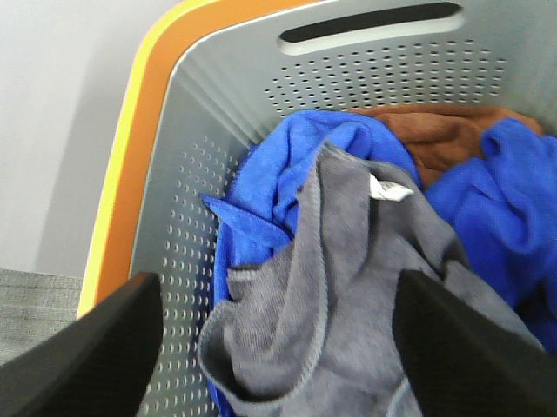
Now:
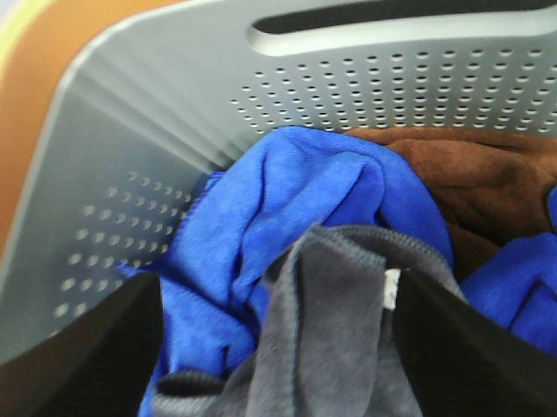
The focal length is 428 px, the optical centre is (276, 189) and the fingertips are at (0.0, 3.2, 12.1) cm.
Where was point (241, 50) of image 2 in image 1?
[273, 52]
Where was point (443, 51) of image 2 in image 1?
[397, 46]
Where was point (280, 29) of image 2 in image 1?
[296, 39]
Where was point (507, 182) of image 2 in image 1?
[455, 136]
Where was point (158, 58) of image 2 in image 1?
[223, 60]
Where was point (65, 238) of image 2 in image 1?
[173, 169]
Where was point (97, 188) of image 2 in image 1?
[188, 142]
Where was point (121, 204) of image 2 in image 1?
[200, 156]
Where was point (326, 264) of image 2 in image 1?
[334, 166]
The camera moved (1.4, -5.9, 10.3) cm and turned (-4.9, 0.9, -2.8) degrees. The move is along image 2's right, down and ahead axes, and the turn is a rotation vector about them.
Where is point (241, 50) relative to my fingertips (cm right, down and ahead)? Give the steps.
In image 1: (273, 52)
Lens distortion: small
With the camera's turn undone = (273, 52) rotated by (4.9, -0.9, 2.8) degrees = (274, 10)
Parallax in y = 10 - 50 = -40 px
Pixels from centre = 10 - 189 = -179 px
Depth = (focal length * move down - pixels from centre * move ahead) / parallax = (428 * (-5.9) - (-179) * 10.3) / (-40) = (-2525.2 - (-1843.7)) / (-40) = -681.5 / (-40) = 17.0 cm
Right of the camera = (x - centre x) * depth / focal length = (241 - 276) * 17.0 / 428 = -1.4 cm
Down from the camera = (y - centre y) * depth / focal length = (50 - 189) * 17.0 / 428 = -5.5 cm
From the fingertips = (right, down, depth) - fingertips = (-1.4, -5.5, 17.0) - (0.0, 3.2, 12.1) = (-1.4, -8.7, 4.9) cm
Would the fingertips close on that exact spot? no
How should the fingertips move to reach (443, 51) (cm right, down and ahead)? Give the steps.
In image 1: (397, 46)
Lens distortion: small
With the camera's turn undone = (397, 46) rotated by (4.9, -0.9, 2.8) degrees = (402, 11)
Parallax in x = 402 - 443 = -41 px
Pixels from centre = 402 - 276 = 126 px
Depth = (focal length * move right - pixels from centre * move ahead) / parallax = (428 * 1.4 - 126 * 10.3) / (-41) = (599.2 - 1297.8) / (-41) = -698.6 / (-41) = 17.0 cm
Right of the camera = (x - centre x) * depth / focal length = (443 - 276) * 17.0 / 428 = 6.6 cm
Down from the camera = (y - centre y) * depth / focal length = (51 - 189) * 17.0 / 428 = -5.5 cm
From the fingertips = (right, down, depth) - fingertips = (6.6, -5.5, 17.0) - (0.0, 3.2, 12.1) = (6.6, -8.7, 4.9) cm
Would the fingertips close on that exact spot? no
